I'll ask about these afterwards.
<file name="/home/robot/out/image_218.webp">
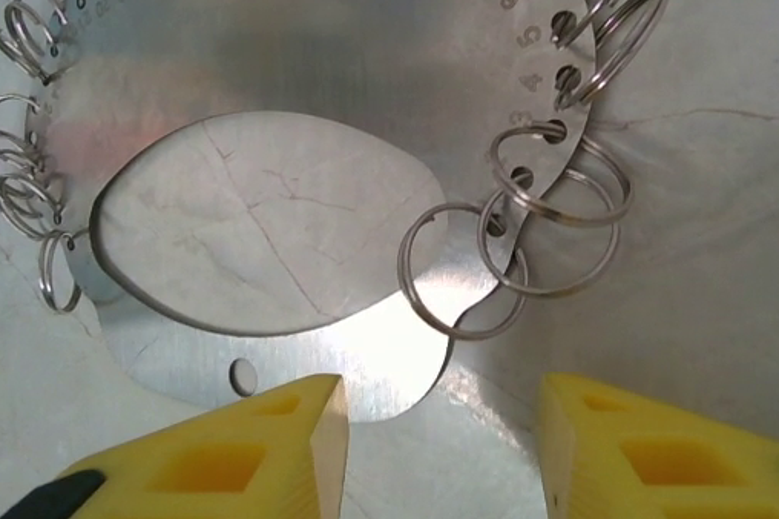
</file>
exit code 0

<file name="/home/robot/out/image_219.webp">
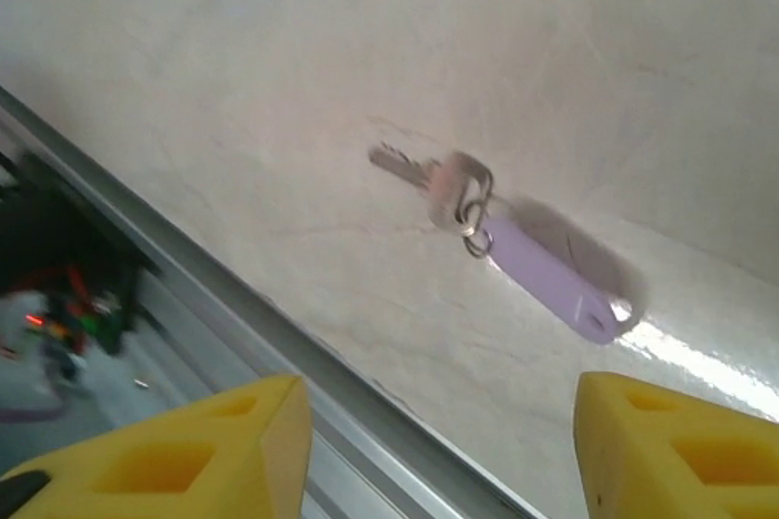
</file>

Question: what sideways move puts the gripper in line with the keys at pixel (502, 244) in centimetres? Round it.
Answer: Right 2 cm

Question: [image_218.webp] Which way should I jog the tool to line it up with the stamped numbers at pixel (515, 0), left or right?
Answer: Right

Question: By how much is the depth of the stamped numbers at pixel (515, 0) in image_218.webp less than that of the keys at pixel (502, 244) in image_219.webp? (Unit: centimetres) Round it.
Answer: 7 cm

